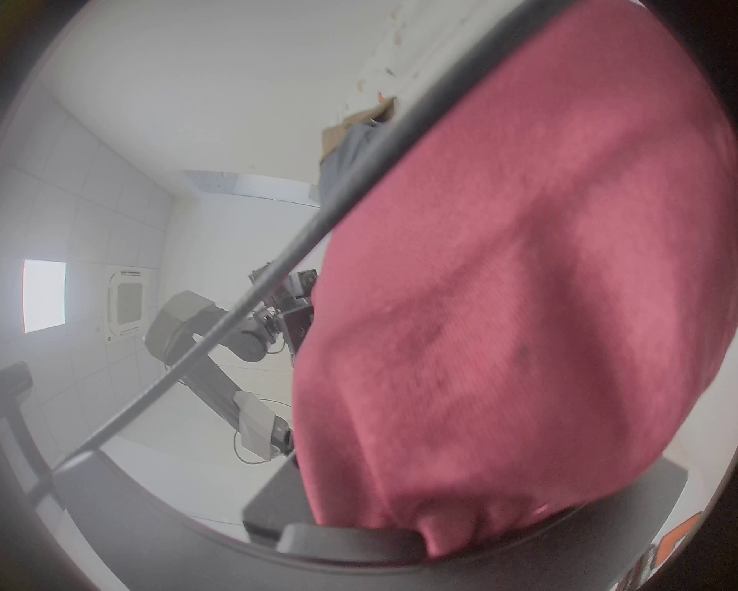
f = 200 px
- What's the range from the camera to the spot at pixel 238,376? Measure in meters.
- About 2.32 m.
- From the viewpoint of this shot, is the spot at pixel 263,385 under 6 m away? Yes or no?
- yes
- Please estimate how far the spot at pixel 262,158 lies from the spot at pixel 248,259. Measure in meters.
- Roughly 1.66 m.
- Based on this photo, what's the distance between the spot at pixel 228,279 and the spot at pixel 273,161? Measure in meters.
- Straight line: 1.90 m.
- 2 m: is the spot at pixel 323,121 farther than that from the camera? Yes or no?
- no
- How much more distant than the spot at pixel 262,158 is the spot at pixel 248,259? Measure in meters.
- About 1.24 m further away.
- Depth of the spot at pixel 273,161 from the viewer? Measure in meters.
- I'd say 1.55 m.
